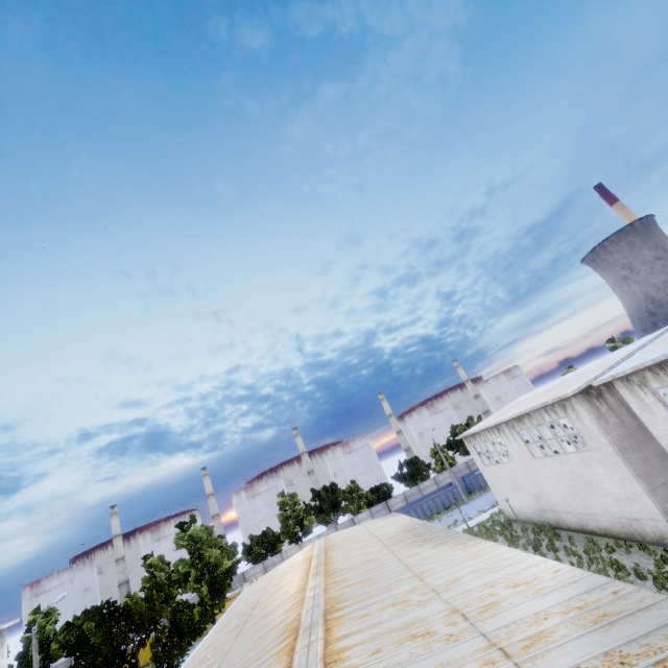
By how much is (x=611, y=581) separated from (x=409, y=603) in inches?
186

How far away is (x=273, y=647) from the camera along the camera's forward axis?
9734 mm

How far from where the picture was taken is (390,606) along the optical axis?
9.12 metres

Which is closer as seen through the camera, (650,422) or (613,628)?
(613,628)

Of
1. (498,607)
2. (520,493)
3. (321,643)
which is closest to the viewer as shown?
(498,607)

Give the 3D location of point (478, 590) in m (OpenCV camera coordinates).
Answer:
(3.63, 6.44, 8.40)

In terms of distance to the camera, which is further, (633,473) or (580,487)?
(580,487)

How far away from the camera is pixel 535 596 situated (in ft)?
23.6

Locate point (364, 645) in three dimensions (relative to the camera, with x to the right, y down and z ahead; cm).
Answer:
(69, 698, 748)

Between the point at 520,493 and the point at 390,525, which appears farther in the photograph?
the point at 520,493

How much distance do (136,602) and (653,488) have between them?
2878cm

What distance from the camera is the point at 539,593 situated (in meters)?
7.29

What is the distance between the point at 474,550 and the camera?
38.0 ft

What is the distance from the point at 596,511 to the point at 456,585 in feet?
54.0

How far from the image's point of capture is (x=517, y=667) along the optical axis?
5.25 m

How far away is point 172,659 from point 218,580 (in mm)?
9145

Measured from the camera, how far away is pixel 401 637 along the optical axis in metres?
7.33

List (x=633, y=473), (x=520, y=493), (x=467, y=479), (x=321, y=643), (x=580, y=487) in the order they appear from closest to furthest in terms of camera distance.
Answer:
(x=321, y=643)
(x=633, y=473)
(x=580, y=487)
(x=520, y=493)
(x=467, y=479)

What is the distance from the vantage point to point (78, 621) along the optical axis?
48.7 metres

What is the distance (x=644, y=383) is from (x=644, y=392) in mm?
477

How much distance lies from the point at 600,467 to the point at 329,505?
4239 cm

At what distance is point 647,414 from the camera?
1477cm

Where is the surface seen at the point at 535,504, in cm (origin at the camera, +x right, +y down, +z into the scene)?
(1526, 1289, 2523)
